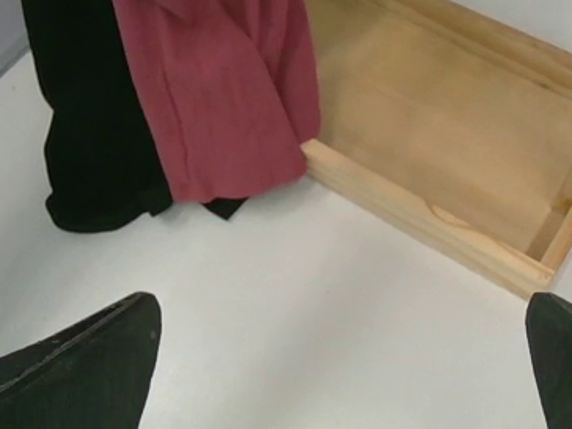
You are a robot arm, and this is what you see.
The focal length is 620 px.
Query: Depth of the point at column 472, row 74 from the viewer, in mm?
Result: around 648 mm
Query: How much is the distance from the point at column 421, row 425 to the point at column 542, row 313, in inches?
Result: around 16.0 in
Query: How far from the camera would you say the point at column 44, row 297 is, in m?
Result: around 0.613 m
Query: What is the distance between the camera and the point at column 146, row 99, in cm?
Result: around 54.9 cm
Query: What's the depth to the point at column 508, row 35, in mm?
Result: around 613 mm
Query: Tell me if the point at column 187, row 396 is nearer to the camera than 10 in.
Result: no
